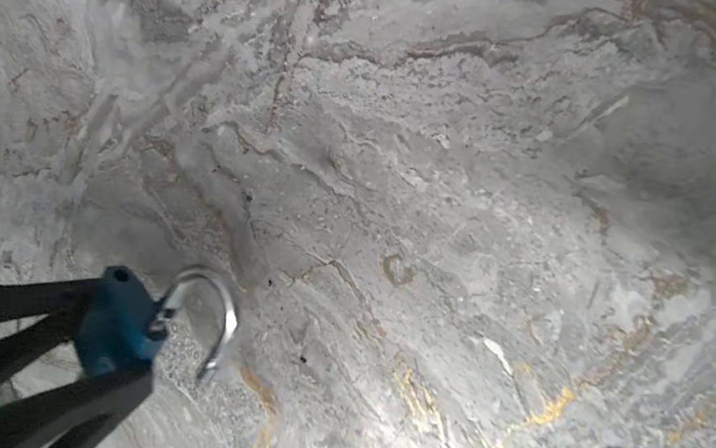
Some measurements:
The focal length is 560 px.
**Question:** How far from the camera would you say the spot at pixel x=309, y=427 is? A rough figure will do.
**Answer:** Roughly 26 cm.

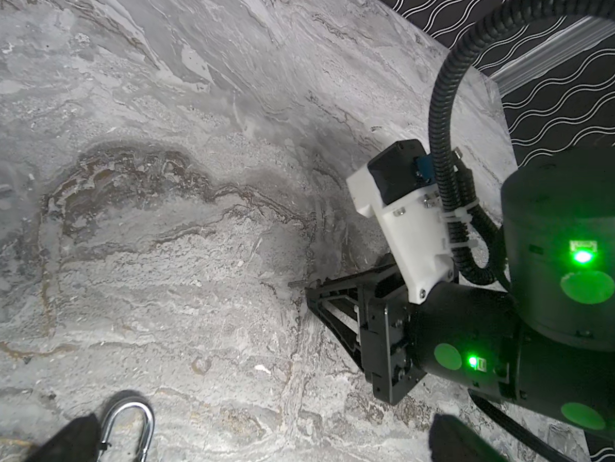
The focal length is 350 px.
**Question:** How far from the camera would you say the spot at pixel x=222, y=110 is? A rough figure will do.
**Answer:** Roughly 30 cm.

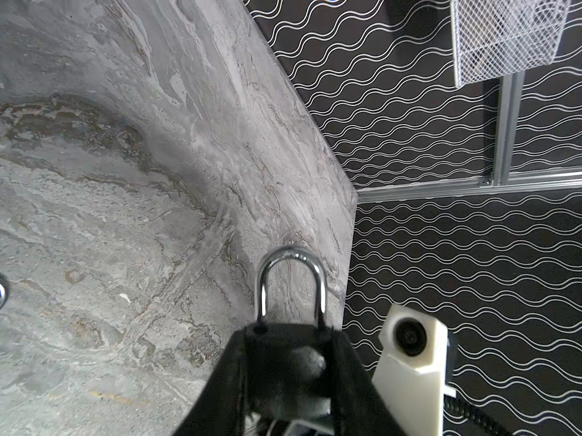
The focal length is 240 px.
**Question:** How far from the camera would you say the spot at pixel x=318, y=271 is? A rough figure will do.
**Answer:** Roughly 9 cm.

